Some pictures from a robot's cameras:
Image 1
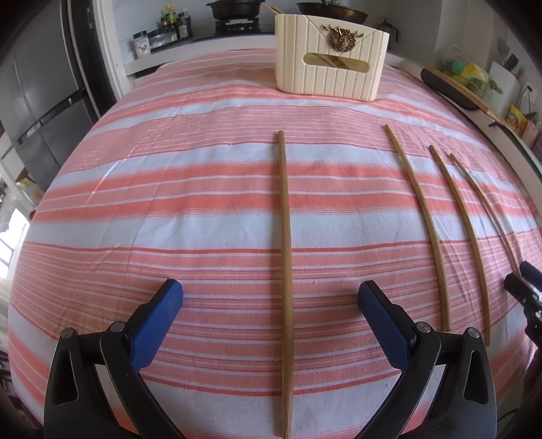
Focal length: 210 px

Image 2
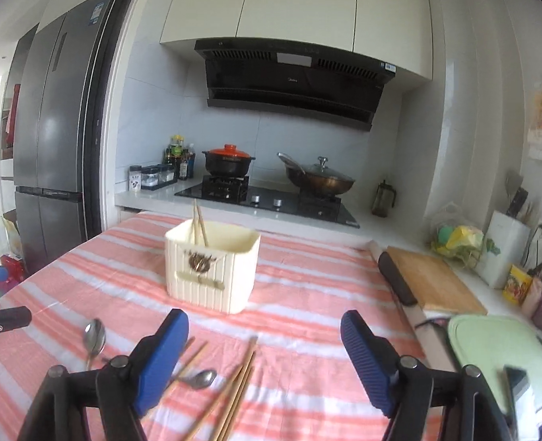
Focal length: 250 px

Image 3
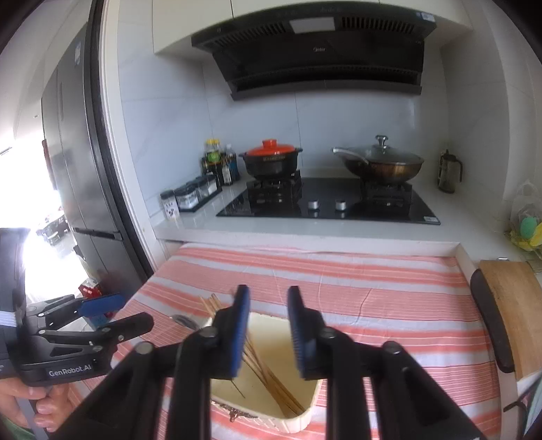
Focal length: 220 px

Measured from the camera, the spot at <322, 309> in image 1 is 103 mm away.
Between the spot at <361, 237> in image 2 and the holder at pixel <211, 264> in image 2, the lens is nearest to the holder at pixel <211, 264> in image 2.
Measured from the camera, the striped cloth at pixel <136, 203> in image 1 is 145 mm away.
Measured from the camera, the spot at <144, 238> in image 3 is 710 mm away.
